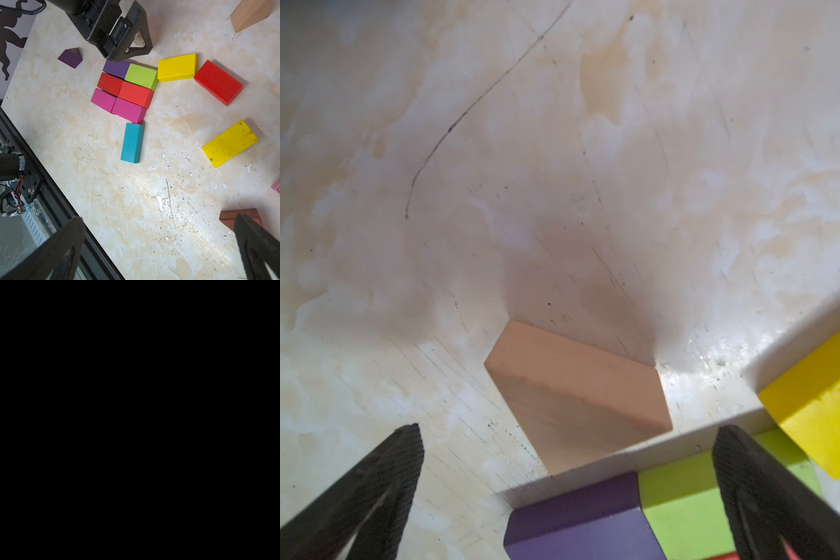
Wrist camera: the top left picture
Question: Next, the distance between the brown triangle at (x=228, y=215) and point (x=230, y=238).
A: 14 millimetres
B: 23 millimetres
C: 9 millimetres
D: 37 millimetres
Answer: D

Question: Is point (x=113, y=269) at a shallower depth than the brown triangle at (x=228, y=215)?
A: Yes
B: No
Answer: B

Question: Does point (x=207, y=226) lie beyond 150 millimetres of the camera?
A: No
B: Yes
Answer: B

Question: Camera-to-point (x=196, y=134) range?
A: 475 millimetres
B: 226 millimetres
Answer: B

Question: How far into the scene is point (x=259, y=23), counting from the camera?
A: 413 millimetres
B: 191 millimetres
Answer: B

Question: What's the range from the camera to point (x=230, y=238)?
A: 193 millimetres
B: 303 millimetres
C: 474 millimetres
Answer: A

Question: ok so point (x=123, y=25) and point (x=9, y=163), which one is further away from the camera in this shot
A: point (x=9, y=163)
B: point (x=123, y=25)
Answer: A

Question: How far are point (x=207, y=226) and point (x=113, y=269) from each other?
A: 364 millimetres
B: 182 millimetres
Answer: B

